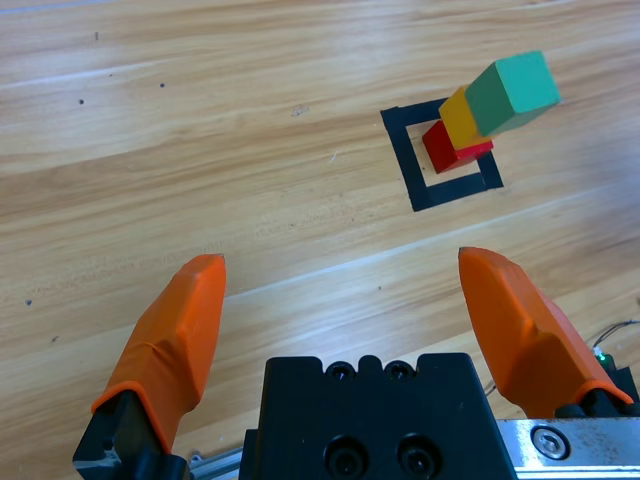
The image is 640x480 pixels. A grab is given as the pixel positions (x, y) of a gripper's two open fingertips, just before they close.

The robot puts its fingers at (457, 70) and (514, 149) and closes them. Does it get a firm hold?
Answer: Yes

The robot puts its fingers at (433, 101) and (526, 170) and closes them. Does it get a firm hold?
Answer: No

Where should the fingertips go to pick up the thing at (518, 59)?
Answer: [[493, 55], [509, 154]]

